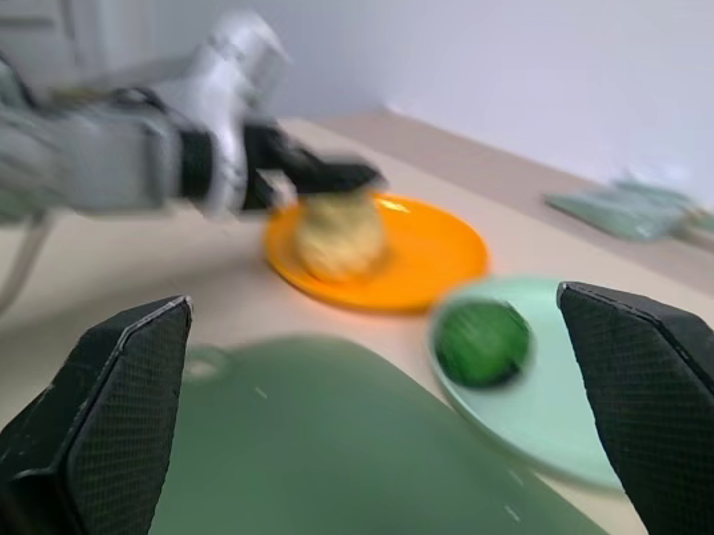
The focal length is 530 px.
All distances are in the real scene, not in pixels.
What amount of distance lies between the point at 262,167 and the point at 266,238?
132 mm

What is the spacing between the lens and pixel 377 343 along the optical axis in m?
0.372

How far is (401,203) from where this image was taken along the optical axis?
53.3cm

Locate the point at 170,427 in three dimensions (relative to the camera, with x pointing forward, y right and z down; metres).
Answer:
(0.084, -0.031, 0.026)

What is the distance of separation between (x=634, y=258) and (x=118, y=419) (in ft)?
1.836

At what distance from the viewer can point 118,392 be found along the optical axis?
0.216ft

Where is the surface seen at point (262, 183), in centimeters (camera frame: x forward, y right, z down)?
(33.4, -6.1, -5.4)

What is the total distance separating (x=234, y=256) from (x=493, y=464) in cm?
27.5

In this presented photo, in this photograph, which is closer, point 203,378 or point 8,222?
point 8,222

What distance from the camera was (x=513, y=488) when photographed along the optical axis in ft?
0.891

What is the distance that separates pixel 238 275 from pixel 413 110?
56.7 cm

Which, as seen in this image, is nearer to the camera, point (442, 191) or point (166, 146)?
point (166, 146)

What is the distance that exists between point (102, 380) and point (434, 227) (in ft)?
1.539

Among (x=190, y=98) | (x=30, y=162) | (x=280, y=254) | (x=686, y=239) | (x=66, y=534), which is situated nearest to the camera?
(x=66, y=534)

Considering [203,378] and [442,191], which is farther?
[442,191]

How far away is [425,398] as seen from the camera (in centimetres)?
32.5

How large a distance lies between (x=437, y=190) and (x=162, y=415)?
59.5 centimetres

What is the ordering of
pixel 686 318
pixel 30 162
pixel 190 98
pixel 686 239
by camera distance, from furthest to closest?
pixel 686 239 > pixel 190 98 > pixel 30 162 > pixel 686 318

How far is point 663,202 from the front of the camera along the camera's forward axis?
0.628 metres

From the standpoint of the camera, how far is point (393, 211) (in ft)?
1.740

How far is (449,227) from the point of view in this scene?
0.512 metres

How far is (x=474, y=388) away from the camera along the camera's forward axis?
1.082 feet

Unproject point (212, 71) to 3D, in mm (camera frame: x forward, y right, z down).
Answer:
(313, -87, -118)
